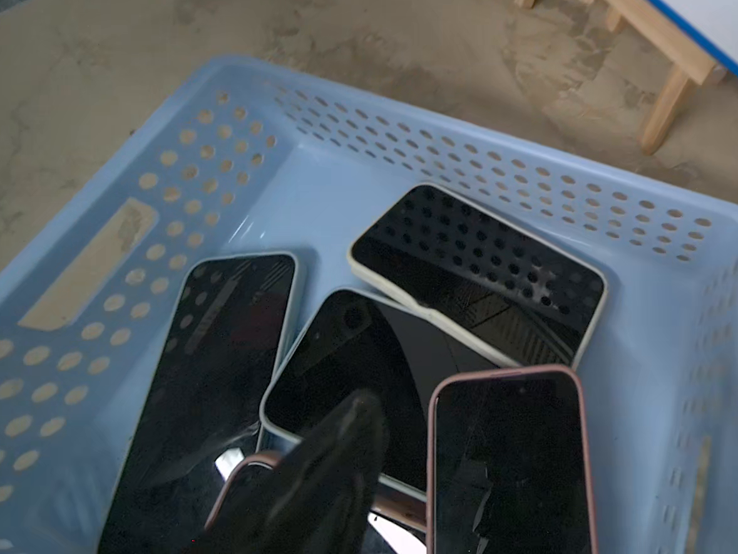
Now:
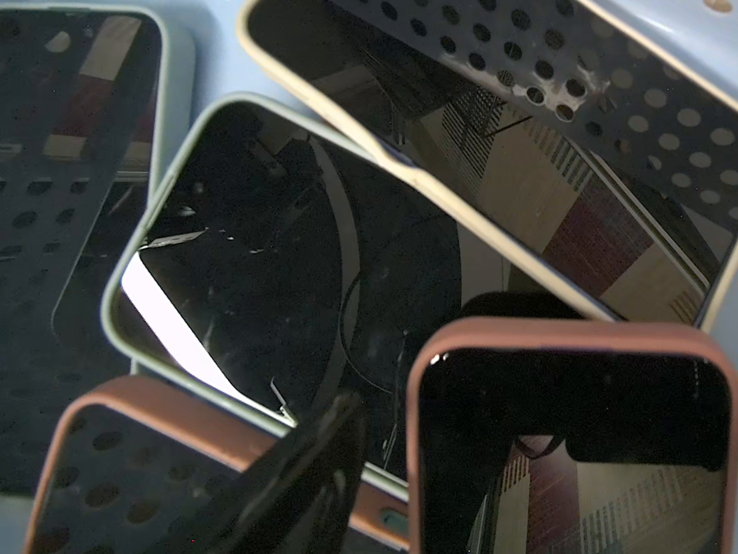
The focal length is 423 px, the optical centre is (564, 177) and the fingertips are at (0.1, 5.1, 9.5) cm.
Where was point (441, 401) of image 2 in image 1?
[444, 410]
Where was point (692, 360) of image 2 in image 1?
[558, 374]
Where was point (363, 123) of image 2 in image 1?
[404, 293]
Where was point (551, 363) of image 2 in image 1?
[495, 385]
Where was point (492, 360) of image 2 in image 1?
[468, 387]
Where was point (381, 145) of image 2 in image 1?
[415, 301]
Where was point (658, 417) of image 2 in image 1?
[542, 407]
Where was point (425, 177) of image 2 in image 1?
[436, 313]
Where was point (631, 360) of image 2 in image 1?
[532, 379]
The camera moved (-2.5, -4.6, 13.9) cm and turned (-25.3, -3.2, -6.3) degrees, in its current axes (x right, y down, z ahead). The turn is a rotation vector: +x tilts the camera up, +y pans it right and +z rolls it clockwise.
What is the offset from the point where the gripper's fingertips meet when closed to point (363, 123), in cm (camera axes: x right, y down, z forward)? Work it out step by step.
Same point in image 1: (404, 293)
Lens distortion: small
With the camera's turn undone = (404, 293) rotated by (25.3, 3.2, 6.3) degrees = (431, 86)
Shift in x = 431 − 363 = 68 px
Pixels from centre = 431 − 564 = -133 px
Depth = (focal length × move right − pixels from centre × move ahead) ÷ shift = (423 × (-2.5) − (-133) × 13.9) ÷ 68 = (-1057.5 − (-1848.7)) ÷ 68 = 791.2 ÷ 68 = 11.6 cm
Right of the camera = (x − centre x) × depth ÷ focal length = (363 − 564) × 11.6 ÷ 423 = -5.5 cm
Down from the camera = (y − centre y) × depth ÷ focal length = (123 − 177) × 11.6 ÷ 423 = -1.5 cm
From the fingertips = (right, down, depth) − fingertips = (-5.5, -1.5, 11.6) − (0.1, 5.1, 9.5) = (-5.6, -6.6, 2.1) cm
Between the fingers? no
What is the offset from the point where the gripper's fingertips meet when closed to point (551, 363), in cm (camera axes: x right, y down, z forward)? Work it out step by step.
Same point in image 1: (495, 385)
Lens distortion: small, but non-square pixels can throw off triangulation
Estimated depth ≈ 8.8 cm
Right of the camera ≈ -0.3 cm
Down from the camera ≈ 3.6 cm
From the fingertips = (right, down, depth) − fingertips = (-0.3, 3.6, 8.8) − (0.1, 5.1, 9.5) = (-0.4, -1.5, -0.7) cm
Between the fingers? maybe
